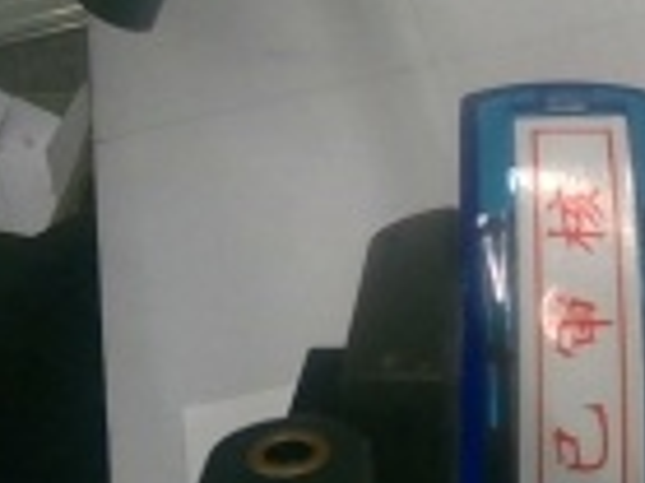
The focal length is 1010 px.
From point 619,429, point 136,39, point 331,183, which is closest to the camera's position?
point 619,429

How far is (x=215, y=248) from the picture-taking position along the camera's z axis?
0.964 feet

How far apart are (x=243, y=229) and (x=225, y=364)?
0.139 feet

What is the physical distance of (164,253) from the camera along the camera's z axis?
0.296 metres

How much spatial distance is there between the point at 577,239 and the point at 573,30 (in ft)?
0.799

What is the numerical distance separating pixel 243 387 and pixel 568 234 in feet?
0.619

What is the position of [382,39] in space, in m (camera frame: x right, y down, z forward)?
(0.020, -0.065, 0.327)

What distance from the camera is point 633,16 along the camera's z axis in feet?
1.026

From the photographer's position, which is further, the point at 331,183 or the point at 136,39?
the point at 136,39

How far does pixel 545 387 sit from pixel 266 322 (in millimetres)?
197

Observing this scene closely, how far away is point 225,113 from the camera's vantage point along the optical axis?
321mm

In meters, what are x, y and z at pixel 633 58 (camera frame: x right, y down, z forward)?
(0.097, -0.057, 0.304)

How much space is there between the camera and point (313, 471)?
70 mm

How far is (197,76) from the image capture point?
13.06 inches

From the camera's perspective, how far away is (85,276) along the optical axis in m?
0.349

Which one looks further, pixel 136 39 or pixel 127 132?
pixel 136 39

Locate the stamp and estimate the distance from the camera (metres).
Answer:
[582, 424], 0.082 metres

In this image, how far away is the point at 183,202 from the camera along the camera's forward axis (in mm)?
305
